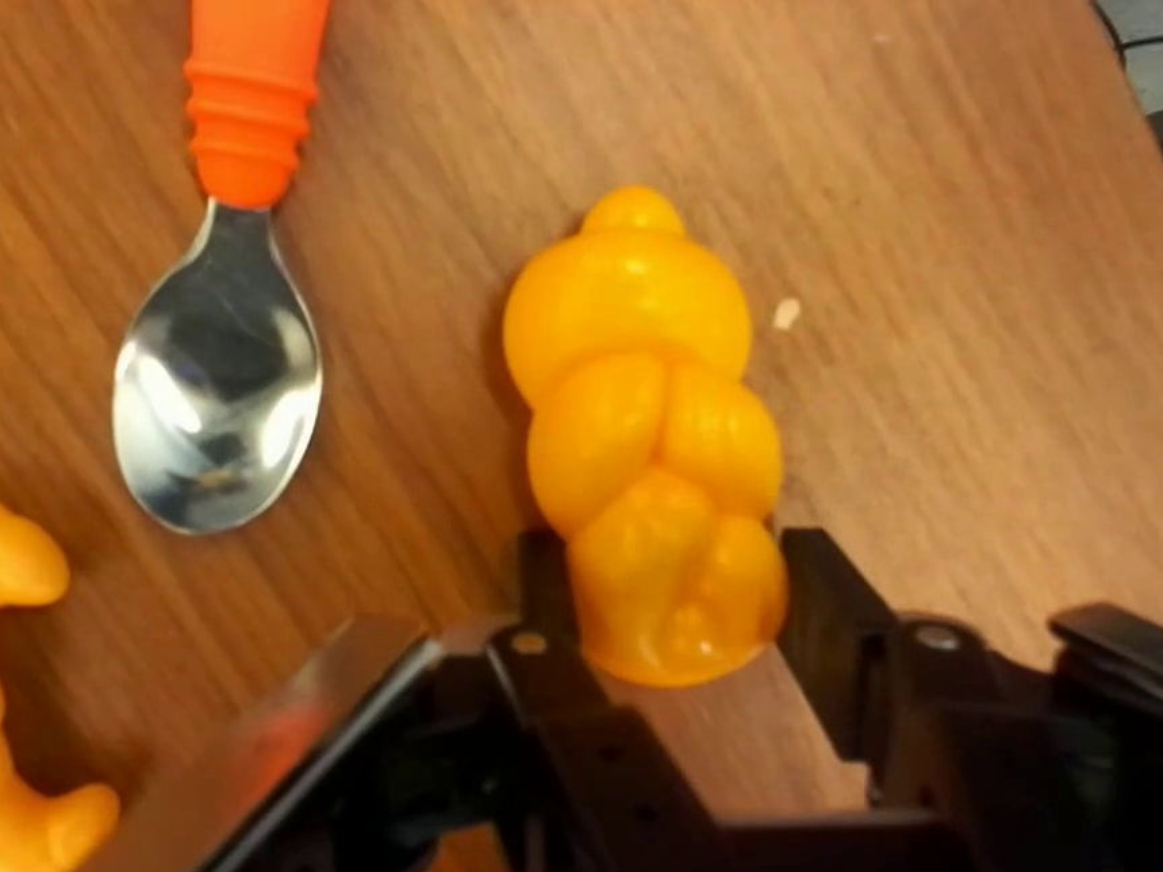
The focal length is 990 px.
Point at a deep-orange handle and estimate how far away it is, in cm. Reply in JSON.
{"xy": [268, 76], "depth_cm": 14.8}
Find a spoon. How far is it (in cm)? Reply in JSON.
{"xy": [214, 410], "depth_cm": 15.7}
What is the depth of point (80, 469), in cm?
16.6
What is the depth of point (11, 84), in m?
0.158
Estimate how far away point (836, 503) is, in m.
0.181
